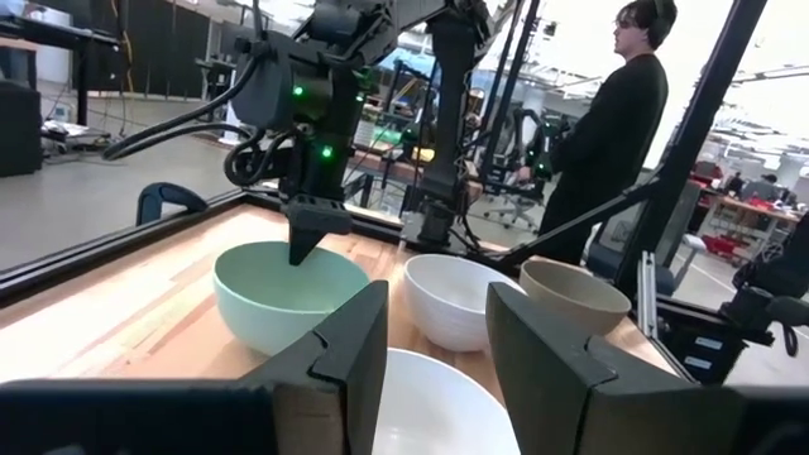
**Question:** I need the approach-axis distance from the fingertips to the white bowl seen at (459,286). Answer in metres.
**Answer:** 0.388 m

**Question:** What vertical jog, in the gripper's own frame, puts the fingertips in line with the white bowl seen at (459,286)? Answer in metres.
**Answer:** 0.198 m down

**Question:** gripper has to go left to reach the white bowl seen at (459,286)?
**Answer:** no

